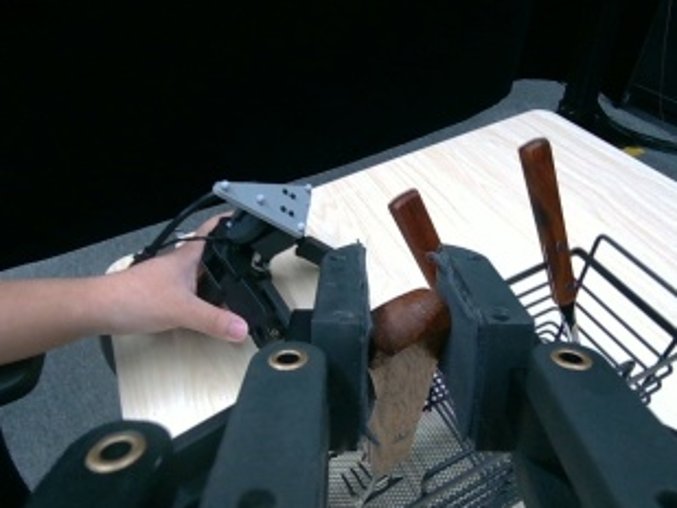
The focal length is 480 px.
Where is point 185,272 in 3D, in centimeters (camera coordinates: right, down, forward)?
(-12.1, 1.5, 38.2)

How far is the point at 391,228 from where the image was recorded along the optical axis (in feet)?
1.67

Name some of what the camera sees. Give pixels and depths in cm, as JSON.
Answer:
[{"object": "brown wooden-handled utensil", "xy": [410, 318], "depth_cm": 9.2}]

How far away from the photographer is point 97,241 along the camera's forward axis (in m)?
1.34

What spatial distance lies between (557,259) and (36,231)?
1.34 metres

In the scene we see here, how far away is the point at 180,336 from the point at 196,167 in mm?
954

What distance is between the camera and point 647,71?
1.50 meters

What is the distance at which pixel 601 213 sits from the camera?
0.48m

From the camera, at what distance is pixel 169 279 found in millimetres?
374

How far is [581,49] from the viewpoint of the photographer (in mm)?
1447

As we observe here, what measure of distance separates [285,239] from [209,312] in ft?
0.28

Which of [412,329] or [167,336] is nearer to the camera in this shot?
[412,329]

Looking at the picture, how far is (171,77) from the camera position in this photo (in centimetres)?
113.6

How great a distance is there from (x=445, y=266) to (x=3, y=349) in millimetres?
372

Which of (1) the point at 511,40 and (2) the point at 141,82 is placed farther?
(1) the point at 511,40

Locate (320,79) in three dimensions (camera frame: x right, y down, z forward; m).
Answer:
(-0.046, -0.471, 1.287)

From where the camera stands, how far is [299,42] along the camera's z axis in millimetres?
1198

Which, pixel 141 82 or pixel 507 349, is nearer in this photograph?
pixel 507 349
